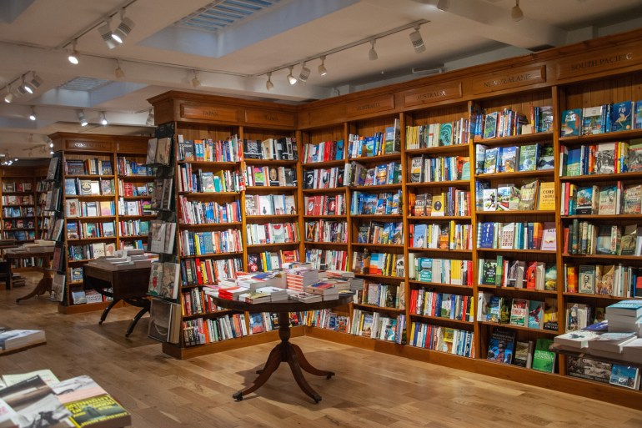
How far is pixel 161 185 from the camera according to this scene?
612 centimetres

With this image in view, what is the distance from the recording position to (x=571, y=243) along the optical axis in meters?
4.57

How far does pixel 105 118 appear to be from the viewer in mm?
8445

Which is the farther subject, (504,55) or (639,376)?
(504,55)

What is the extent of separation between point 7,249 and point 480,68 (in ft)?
31.2

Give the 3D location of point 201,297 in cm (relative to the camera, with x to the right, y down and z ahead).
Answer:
(-132, 92, 613)

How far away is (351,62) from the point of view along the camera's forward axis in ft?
19.0

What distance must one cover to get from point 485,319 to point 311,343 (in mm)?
2166

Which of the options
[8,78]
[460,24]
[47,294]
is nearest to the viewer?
[460,24]

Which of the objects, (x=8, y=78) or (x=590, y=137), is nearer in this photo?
(x=590, y=137)

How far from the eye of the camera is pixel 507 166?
5035mm

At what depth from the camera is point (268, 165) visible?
688cm

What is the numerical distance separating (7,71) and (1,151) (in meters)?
8.36

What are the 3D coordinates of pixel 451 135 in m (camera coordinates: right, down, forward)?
(1.28, -0.77, 5.45)

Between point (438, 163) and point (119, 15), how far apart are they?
3187 millimetres

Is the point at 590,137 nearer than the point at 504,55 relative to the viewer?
Yes

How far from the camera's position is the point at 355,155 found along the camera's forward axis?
6.32m

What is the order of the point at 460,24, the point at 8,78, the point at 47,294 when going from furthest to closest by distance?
the point at 47,294, the point at 8,78, the point at 460,24

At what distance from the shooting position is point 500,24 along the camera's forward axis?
4.23 m

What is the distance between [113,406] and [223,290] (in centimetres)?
270

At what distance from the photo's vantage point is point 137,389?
16.1ft

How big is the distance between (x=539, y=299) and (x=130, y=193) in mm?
7125

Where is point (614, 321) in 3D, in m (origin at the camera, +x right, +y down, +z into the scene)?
(1.42, 0.52, 2.68)
